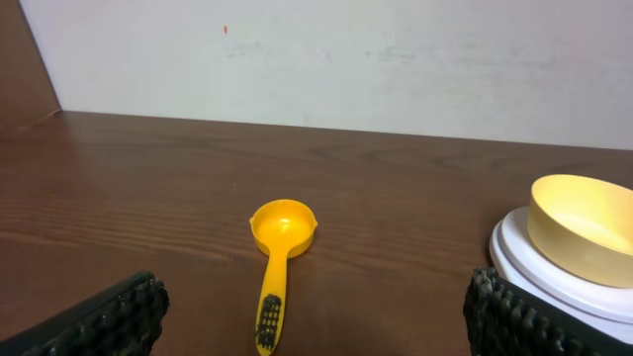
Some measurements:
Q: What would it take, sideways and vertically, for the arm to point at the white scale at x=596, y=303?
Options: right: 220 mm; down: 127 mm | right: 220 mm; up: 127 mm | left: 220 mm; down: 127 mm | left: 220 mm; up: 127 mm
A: right: 220 mm; down: 127 mm
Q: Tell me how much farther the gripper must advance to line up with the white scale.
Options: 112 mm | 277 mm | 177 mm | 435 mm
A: 112 mm
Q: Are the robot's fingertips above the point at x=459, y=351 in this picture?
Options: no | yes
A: yes
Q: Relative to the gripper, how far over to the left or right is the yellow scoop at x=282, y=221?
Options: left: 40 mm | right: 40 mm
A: left: 40 mm
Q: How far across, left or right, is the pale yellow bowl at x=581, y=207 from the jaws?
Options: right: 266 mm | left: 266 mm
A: right: 266 mm
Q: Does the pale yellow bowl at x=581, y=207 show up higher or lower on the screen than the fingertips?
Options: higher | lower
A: higher
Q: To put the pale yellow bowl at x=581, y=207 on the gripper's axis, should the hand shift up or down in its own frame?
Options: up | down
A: down
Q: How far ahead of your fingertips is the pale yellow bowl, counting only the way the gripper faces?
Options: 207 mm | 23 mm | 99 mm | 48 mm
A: 207 mm
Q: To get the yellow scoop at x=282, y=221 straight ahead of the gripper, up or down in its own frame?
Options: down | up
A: down
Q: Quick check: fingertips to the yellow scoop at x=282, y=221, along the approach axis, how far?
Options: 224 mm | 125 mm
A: 224 mm
